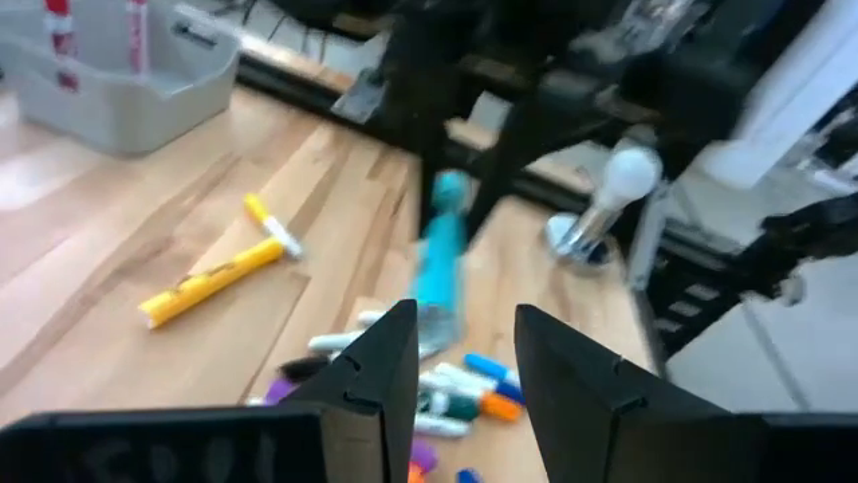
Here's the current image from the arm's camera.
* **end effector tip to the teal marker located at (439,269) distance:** 4.2cm
